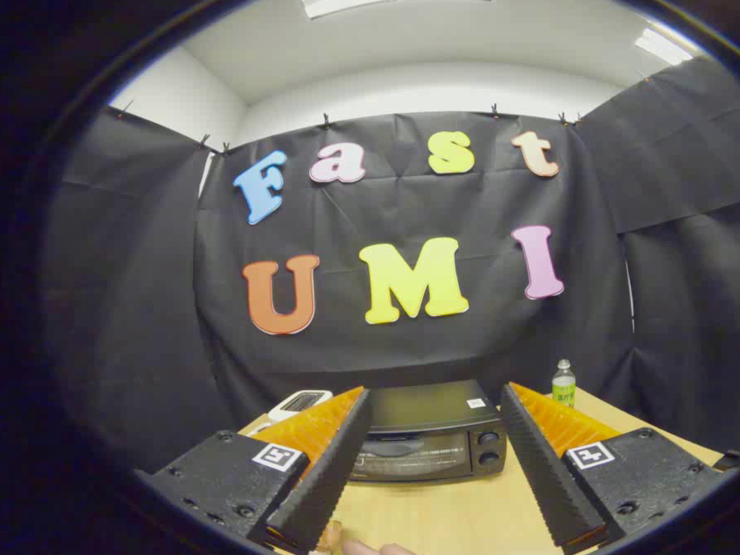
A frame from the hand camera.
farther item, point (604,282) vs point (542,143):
point (542,143)
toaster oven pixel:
(431,433)
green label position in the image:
(563,385)
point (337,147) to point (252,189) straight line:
46.7 cm
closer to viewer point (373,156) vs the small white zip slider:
not visible
